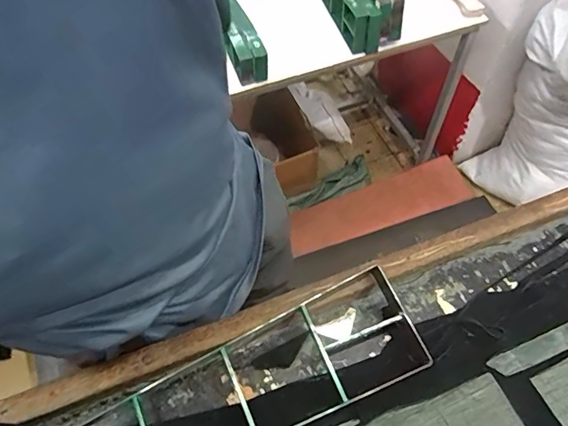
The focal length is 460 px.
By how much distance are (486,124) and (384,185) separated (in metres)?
0.432

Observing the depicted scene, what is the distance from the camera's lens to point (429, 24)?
1320 millimetres

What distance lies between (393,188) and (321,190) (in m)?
0.276

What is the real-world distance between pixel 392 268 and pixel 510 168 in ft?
4.742

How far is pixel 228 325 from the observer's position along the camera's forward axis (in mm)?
474

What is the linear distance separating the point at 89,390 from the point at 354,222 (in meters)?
1.321

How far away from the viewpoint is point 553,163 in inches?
61.82

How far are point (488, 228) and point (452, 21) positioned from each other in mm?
953

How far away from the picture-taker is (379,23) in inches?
44.14

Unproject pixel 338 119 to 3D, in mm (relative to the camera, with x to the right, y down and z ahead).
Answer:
(210, -355, 1763)

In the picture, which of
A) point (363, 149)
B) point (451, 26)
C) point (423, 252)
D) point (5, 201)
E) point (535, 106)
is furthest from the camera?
point (363, 149)

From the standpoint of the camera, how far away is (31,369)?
1424mm

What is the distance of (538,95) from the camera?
1.430 metres

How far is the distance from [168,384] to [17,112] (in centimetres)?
34.6

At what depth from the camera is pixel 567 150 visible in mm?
1500

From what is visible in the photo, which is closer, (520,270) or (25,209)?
(25,209)

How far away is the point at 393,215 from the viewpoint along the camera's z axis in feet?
5.547

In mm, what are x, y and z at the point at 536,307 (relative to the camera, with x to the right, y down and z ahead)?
(274, 102, 487)

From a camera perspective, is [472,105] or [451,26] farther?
[472,105]

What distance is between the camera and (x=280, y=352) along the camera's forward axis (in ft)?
1.580

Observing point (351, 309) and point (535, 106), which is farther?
point (535, 106)

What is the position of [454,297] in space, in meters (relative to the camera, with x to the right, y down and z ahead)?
(0.192, 0.095, 0.511)

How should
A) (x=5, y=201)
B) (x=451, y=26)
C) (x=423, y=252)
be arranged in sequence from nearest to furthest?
(x=5, y=201) → (x=423, y=252) → (x=451, y=26)
